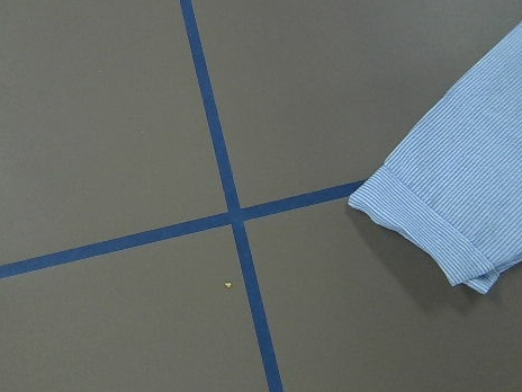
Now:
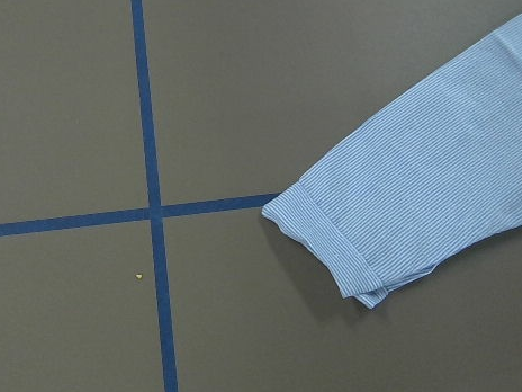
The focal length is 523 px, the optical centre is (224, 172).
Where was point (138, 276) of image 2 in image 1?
[228, 285]
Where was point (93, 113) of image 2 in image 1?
[158, 120]
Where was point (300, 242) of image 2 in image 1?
[396, 231]
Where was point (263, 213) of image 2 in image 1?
[350, 204]
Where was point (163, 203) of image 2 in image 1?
[242, 205]
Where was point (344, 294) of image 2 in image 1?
[453, 282]
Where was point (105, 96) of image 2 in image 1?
[167, 101]
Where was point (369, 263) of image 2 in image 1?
[476, 244]
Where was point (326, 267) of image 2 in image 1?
[429, 255]
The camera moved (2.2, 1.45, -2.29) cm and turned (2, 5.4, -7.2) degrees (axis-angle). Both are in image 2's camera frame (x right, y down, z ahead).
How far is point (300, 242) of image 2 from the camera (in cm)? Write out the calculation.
In image 1: (396, 231)
Lens distortion: small
With the camera's turn undone = (396, 231) rotated by (-2, -5.4, 7.2) degrees = (334, 265)
Disparity in x = 334 - 300 = 34 px
Pixels from centre = 334 - 224 = 110 px
Depth = (focal length × move right - pixels from centre × move ahead) / disparity = (523 × 2.2 - 110 × (-2.29)) / 34 = (1150.6 - (-251.9)) / 34 = 1402.5 / 34 = 41.2 cm
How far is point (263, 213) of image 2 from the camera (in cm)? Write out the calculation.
In image 1: (350, 204)
Lens distortion: small
With the camera's turn undone = (350, 204) rotated by (-2, -5.4, 7.2) degrees = (293, 234)
Disparity in x = 293 - 263 = 30 px
Pixels from centre = 293 - 224 = 69 px
Depth = (focal length × move right - pixels from centre × move ahead) / disparity = (523 × 2.2 - 69 × (-2.29)) / 30 = (1150.6 - (-158.01)) / 30 = 1308.61 / 30 = 43.6 cm
